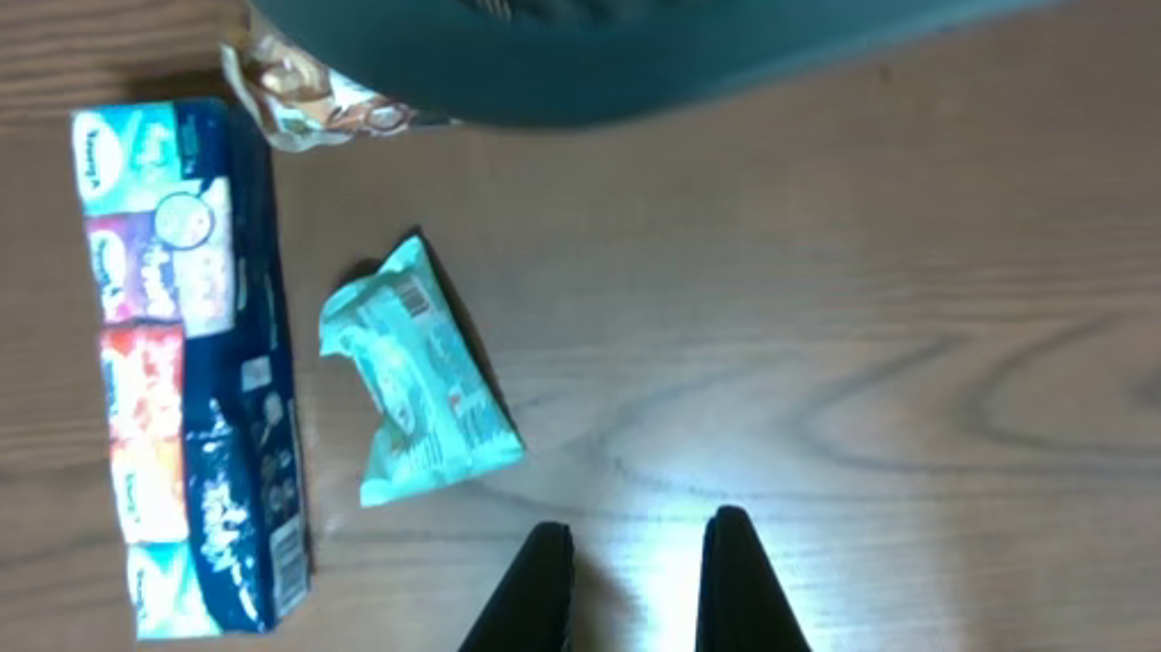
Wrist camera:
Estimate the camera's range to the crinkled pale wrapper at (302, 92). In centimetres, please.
approx. 36.1 centimetres
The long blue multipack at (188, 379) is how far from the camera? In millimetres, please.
approx. 349 millimetres
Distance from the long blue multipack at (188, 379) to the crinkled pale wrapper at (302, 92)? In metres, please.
approx. 0.148 metres
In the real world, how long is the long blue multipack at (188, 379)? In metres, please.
approx. 0.258 metres
